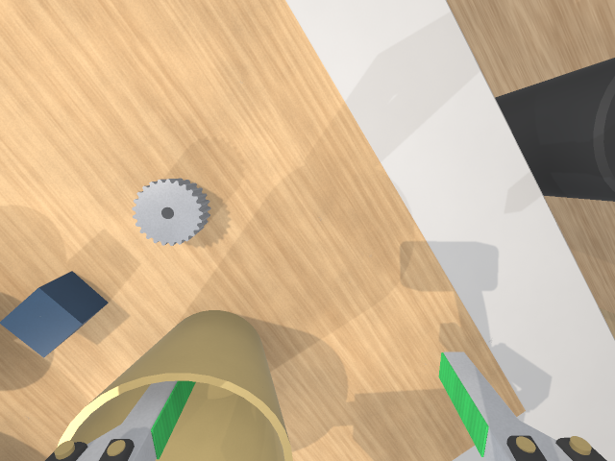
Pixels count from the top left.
The gear at column 160, row 215 has a depth from the camera of 0.150m.
The estimated depth of the cup at column 209, row 408 from the camera is 0.184m.
The spot at pixel column 193, row 44 and the gear at column 160, row 215 are 0.088m apart.
